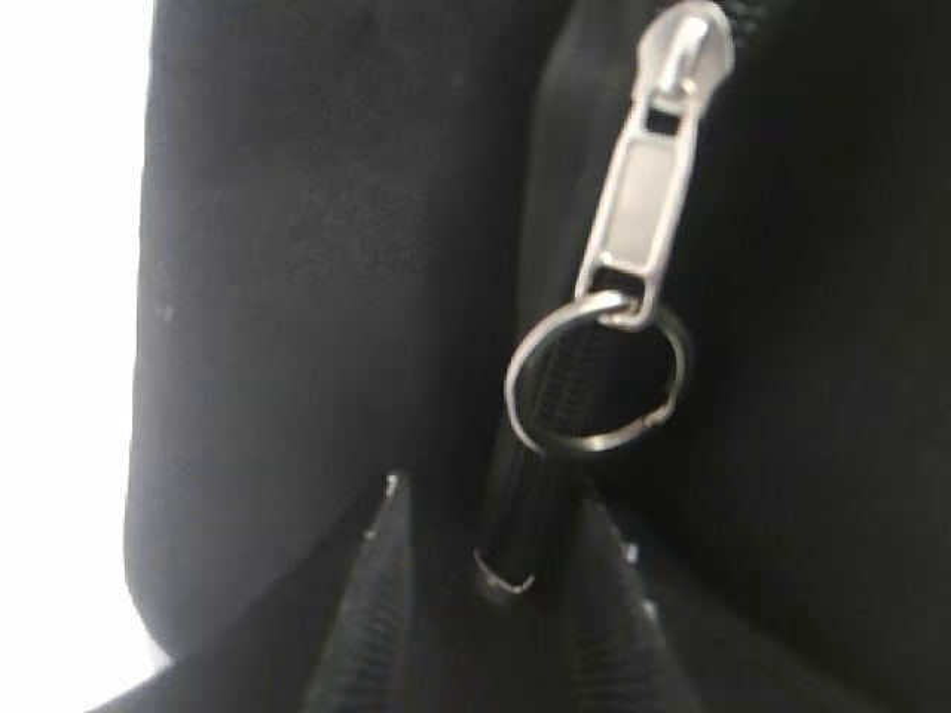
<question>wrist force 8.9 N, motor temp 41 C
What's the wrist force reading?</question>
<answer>Wrist force reads 8.9 N.</answer>
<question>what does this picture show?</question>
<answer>A close-up of a silver zipper pull with a ring on a black fabric item, with dark gripper fingertips just below it.</answer>
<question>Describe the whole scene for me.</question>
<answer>A black fabric item, possibly a bag or case, fills most of the view, with a silver zipper pull and a metal ring hanging from it. Two dark, ridged gripper fingers reach in from the bottom edge. A strip of plain bright white shows along the left side.</answer>
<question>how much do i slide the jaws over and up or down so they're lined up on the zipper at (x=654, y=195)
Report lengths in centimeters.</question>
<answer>Adjust 1.8 cm right and 5.7 cm up.</answer>
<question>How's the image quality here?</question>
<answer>It's soft and a bit blurry, with the white area on the left blown out.</answer>
